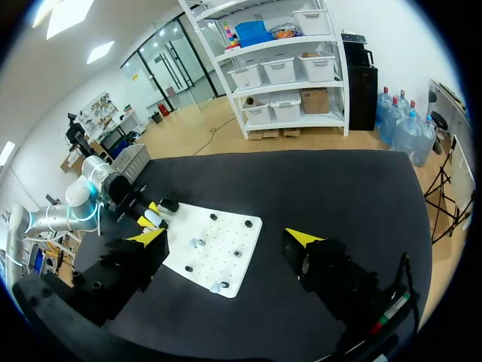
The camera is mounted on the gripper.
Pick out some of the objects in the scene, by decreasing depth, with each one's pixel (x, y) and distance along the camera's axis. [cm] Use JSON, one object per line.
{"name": "white storage bin", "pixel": [259, 115], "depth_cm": 155.5}
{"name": "white storage bin", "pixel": [285, 105], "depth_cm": 135.1}
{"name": "brown cardboard box", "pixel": [315, 100], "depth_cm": 131.1}
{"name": "white metal shelf", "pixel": [334, 118], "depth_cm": 129.7}
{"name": "white storage bin", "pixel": [248, 75], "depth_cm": 125.5}
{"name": "white metal shelf", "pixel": [302, 83], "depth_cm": 109.9}
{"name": "white storage bin", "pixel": [279, 69], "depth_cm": 108.9}
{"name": "white storage bin", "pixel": [320, 68], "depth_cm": 91.0}
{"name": "white plastic basket", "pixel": [132, 161], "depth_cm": 58.6}
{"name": "white perforated board", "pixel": [231, 239], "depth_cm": 28.3}

